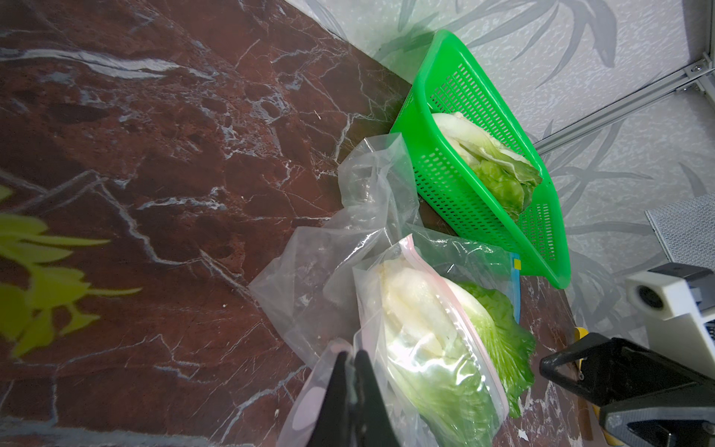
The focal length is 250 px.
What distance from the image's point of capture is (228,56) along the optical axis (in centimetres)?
25.4

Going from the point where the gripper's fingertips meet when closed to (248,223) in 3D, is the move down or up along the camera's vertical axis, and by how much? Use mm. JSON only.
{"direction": "up", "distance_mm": 49}

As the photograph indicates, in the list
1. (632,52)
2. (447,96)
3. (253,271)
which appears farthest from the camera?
(632,52)

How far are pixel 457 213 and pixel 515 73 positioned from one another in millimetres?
389

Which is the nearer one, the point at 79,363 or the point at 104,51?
the point at 79,363

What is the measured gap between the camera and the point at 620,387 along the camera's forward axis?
0.25m

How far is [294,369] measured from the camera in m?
0.20

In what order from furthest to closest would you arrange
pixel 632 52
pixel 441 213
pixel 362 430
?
pixel 632 52
pixel 441 213
pixel 362 430

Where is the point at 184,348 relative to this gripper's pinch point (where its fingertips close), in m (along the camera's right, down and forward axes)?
(-0.114, 0.028, 0.070)

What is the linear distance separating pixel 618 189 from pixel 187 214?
3.002 feet

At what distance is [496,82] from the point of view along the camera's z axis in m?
0.55

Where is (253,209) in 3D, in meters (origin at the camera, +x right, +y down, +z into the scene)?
(-0.091, -0.010, 0.221)

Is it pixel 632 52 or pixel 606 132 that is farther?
pixel 606 132

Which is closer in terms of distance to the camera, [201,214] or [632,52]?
[201,214]

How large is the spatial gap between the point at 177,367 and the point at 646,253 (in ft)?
2.96

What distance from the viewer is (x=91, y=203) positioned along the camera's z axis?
0.522ft

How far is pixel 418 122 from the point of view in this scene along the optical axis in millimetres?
287

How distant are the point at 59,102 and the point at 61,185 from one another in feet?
0.18

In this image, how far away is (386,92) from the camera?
415 millimetres

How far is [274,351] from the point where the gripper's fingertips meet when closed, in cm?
12.9

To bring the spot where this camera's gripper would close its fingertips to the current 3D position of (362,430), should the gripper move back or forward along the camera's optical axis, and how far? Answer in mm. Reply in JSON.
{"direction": "back", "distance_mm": 34}

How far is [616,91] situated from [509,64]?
335 mm

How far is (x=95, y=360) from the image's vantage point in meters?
0.14

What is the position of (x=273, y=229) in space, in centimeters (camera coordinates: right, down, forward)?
(-7.5, 0.7, 22.7)

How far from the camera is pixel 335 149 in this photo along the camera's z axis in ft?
1.00

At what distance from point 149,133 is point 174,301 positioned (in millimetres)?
121

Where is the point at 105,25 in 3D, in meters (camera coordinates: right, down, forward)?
(-0.196, -0.143, 0.194)
